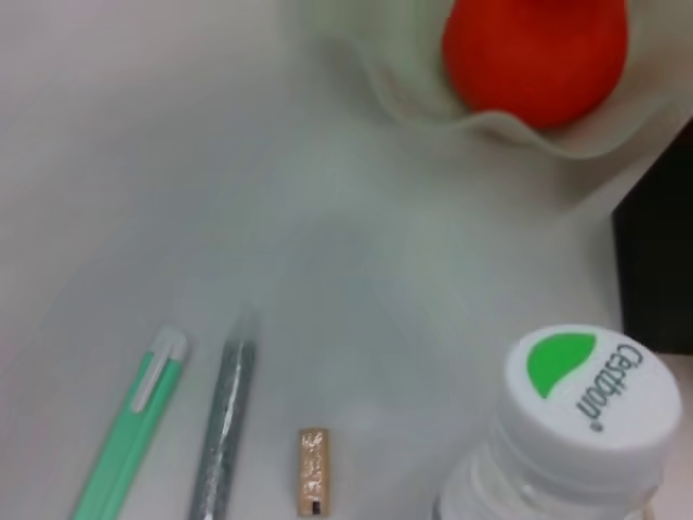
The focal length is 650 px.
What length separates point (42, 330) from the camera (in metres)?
0.296

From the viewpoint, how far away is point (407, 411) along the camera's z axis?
285 mm

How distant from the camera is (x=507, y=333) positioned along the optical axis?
29.9cm

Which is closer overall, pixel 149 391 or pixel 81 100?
pixel 149 391

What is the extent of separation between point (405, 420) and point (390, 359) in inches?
1.09

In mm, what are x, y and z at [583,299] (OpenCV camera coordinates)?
(107, 18, 307)

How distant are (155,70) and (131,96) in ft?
0.065

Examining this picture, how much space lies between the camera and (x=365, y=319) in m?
0.301

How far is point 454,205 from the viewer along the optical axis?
1.065 feet

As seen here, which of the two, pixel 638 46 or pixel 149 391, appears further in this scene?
pixel 638 46

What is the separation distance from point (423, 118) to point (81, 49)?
18.9 cm

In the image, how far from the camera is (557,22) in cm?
29.2

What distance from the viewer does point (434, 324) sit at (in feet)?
0.986

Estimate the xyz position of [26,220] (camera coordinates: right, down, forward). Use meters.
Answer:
(-0.157, -0.020, 0.318)

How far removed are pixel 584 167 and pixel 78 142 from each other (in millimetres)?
256

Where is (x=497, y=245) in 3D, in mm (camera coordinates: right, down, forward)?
(69, -8, 316)

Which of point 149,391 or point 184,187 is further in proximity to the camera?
point 184,187

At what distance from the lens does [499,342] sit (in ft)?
0.976

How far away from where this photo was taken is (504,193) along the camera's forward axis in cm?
32.8

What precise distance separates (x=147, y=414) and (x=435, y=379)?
12.3 centimetres

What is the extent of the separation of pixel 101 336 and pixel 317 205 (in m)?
0.117
